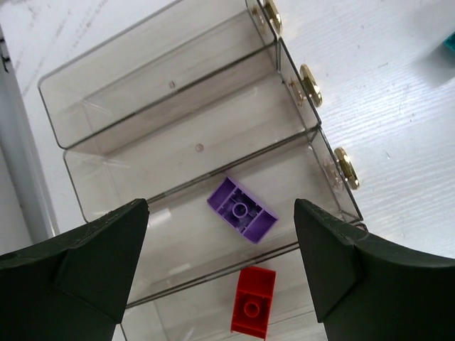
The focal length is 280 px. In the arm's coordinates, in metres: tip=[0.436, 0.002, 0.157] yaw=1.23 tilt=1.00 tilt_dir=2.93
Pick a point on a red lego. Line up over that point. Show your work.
Red lego: pixel (257, 280)
Spot straight below the gripper: (247, 203)
Error right in the image ≈ 0.007 m
Error up in the image ≈ -0.070 m
Image right, in the arm's axes = (cos(yaw), sin(yaw)) = (cos(1.23), sin(1.23)) = (0.334, 0.942)
Image up, in the arm's axes = (-sin(yaw), cos(yaw)) = (-0.942, 0.334)
Move = error right × image right + error up × image up = 0.007 × (0.334, 0.942) + (-0.070) × (-0.942, 0.334) = (0.068, -0.017) m
Goal = tip + move = (0.436, 0.002) + (0.068, -0.017) = (0.504, -0.015) m
Distance to move = √(0.068² + (-0.017)²) = 0.070 m
Lined up before moving (within 0.02 m)? 0.070 ≥ 0.02, so no
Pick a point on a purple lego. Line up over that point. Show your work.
Purple lego: pixel (231, 200)
Spot straight below the gripper: (247, 203)
Error right in the image ≈ -0.016 m
Error up in the image ≈ 0.002 m
Image right, in the arm's axes = (cos(yaw), sin(yaw)) = (cos(1.23), sin(1.23)) = (0.334, 0.942)
Image up, in the arm's axes = (-sin(yaw), cos(yaw)) = (-0.942, 0.334)
Move = error right × image right + error up × image up = -0.016 × (0.334, 0.942) + 0.002 × (-0.942, 0.334) = (-0.007, -0.014) m
Goal = tip + move = (0.436, 0.002) + (-0.007, -0.014) = (0.429, -0.012) m
Distance to move = √((-0.007)² + (-0.014)²) = 0.016 m
Lined up before moving (within 0.02 m)? 0.016 < 0.02, so yes
